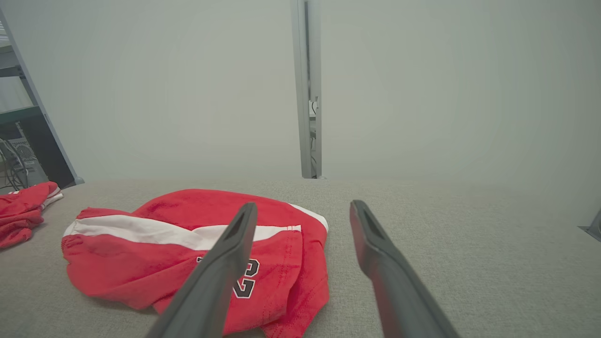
From the lens, point (97, 223) is about 0.266 metres away.
The straight-line distance between point (417, 34) and point (137, 48) is 0.799 metres.
Seen from the camera, point (406, 241) lies at a depth of 0.284 metres.
The depth at point (513, 303) is 0.205 metres.
Looking at point (203, 187) and point (417, 34), the camera sits closer to point (203, 187).
Looking at point (137, 48) and point (489, 239), the camera sits closer to point (489, 239).
